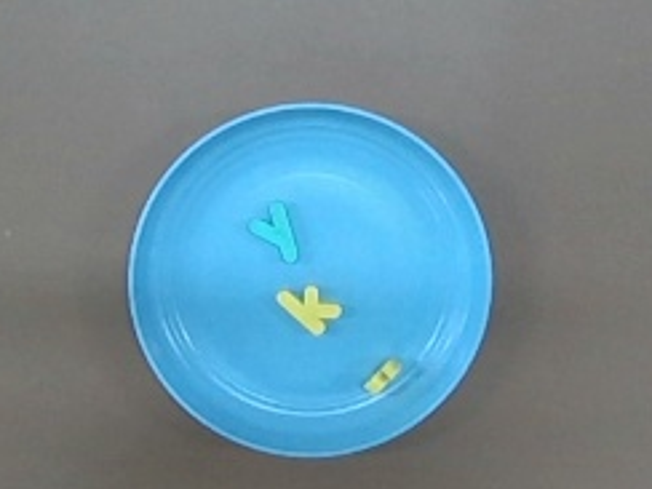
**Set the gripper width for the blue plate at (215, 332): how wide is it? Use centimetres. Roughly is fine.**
20 centimetres

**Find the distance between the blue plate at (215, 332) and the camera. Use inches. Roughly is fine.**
23 inches

